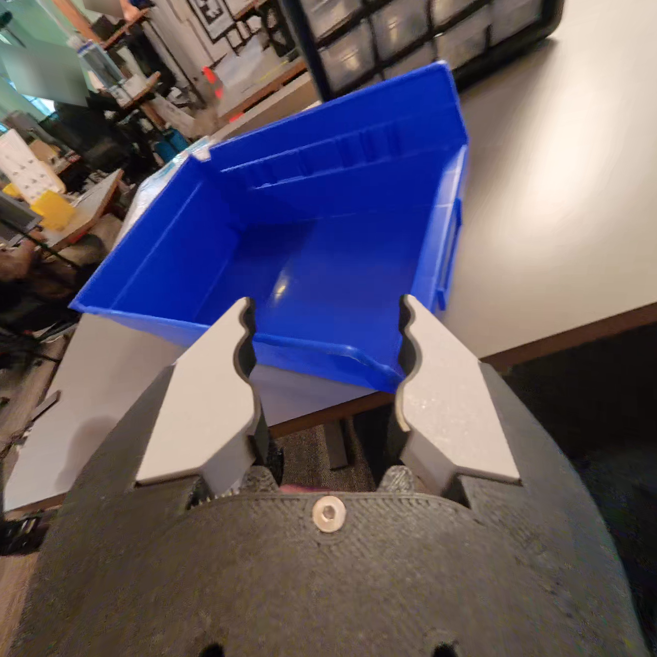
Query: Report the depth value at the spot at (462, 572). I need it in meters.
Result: 0.043
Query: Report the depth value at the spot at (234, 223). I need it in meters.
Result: 0.361
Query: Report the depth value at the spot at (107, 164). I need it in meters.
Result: 3.190
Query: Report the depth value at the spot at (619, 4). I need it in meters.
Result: 0.291
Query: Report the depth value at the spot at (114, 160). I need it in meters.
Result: 3.189
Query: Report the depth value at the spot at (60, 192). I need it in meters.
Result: 2.131
